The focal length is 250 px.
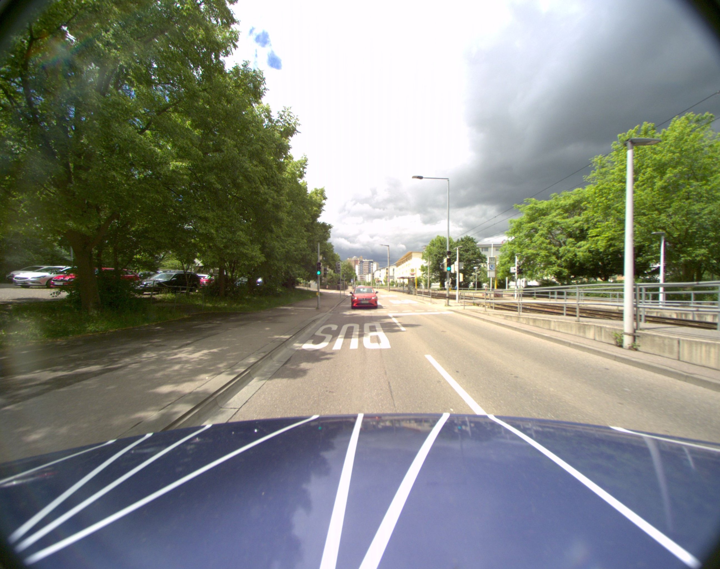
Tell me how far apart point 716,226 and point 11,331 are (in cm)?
2838

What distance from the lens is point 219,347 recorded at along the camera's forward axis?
20.4 feet

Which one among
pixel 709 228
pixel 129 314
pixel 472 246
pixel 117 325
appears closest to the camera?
pixel 117 325

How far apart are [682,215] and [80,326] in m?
26.7

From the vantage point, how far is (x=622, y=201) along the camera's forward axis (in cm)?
1741

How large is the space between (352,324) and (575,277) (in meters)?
28.1

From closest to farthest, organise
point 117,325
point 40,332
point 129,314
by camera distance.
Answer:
point 40,332 → point 117,325 → point 129,314

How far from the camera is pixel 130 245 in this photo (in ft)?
30.8

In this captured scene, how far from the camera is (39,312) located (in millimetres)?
8155

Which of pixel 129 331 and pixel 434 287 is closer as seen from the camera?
pixel 129 331

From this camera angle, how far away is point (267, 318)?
11.8 meters

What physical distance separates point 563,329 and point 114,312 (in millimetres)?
15131

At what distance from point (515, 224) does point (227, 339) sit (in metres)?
30.2

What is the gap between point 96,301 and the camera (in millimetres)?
8822

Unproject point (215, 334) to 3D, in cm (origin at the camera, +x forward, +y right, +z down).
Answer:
(780, -449, 146)

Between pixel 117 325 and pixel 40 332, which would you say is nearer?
pixel 40 332

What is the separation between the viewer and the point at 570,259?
855 inches

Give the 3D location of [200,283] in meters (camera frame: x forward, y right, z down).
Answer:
(17.39, -11.08, -0.28)

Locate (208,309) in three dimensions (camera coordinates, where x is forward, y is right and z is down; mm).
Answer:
(13795, -8354, 1190)

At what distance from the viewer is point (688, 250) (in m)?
14.2

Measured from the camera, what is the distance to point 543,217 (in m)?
28.5

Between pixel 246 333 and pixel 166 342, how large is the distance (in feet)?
6.67

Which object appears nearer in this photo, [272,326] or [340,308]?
[272,326]
